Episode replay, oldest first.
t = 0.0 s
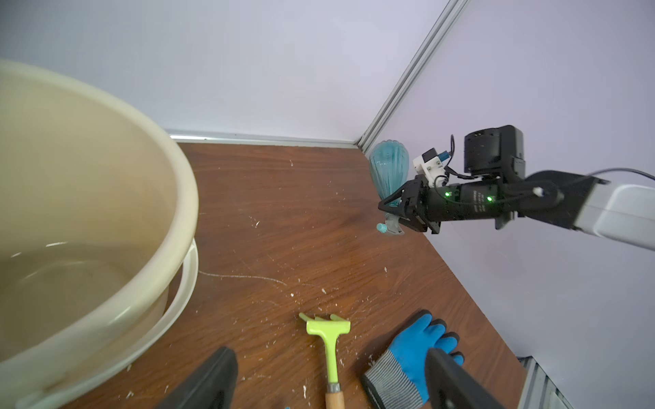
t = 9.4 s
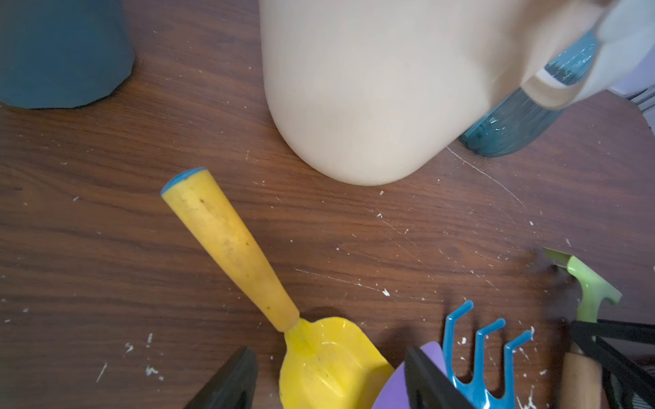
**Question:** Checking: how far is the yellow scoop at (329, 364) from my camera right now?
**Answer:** ~6.2 inches

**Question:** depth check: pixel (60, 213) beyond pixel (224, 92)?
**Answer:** nope

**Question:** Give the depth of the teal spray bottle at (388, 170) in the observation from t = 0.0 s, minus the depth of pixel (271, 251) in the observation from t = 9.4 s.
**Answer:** 11.5 inches

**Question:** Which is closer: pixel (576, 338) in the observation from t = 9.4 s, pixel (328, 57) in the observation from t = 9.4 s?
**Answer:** pixel (328, 57) in the observation from t = 9.4 s

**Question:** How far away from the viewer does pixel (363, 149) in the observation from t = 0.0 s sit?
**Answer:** ~30.4 inches

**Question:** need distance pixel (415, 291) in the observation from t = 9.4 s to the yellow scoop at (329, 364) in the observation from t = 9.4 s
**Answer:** ~3.7 inches

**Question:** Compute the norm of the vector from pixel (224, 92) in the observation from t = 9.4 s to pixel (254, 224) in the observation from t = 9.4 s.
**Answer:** ~4.9 inches

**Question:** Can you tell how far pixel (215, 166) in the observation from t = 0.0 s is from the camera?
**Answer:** ~16.7 inches

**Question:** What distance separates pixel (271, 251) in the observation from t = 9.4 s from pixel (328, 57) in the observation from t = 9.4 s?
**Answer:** ~4.9 inches

